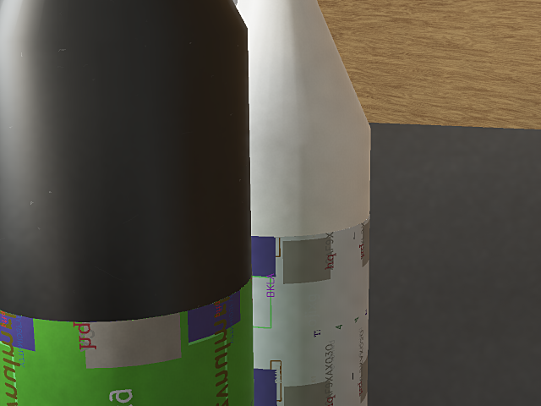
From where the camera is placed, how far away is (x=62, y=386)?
0.910ft

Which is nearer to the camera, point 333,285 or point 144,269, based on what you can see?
point 144,269

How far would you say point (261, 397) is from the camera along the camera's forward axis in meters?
0.391

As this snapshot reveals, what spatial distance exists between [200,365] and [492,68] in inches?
122.64

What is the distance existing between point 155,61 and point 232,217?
0.181 ft

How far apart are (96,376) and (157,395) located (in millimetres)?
19

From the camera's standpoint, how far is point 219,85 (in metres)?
0.275

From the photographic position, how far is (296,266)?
0.377 m

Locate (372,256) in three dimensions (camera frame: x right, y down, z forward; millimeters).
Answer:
(90, 48, 863)

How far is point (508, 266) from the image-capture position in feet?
2.731

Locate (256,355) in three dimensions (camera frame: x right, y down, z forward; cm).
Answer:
(-0.6, 6.1, 38.7)

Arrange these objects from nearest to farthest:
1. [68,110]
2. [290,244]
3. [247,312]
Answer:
1. [68,110]
2. [247,312]
3. [290,244]

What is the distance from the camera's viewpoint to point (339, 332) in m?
0.392

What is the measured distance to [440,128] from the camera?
5.024 ft

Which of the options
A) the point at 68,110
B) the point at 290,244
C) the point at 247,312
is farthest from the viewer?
the point at 290,244

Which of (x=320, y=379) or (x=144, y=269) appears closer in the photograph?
(x=144, y=269)

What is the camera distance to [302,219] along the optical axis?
37.4 cm

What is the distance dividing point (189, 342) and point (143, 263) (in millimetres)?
29

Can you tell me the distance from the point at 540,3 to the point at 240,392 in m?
2.958

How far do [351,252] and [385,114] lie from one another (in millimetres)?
3439

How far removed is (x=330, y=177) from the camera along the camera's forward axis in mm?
374

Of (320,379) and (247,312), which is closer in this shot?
(247,312)

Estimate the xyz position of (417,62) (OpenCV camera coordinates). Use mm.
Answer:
(540, -519, 3583)
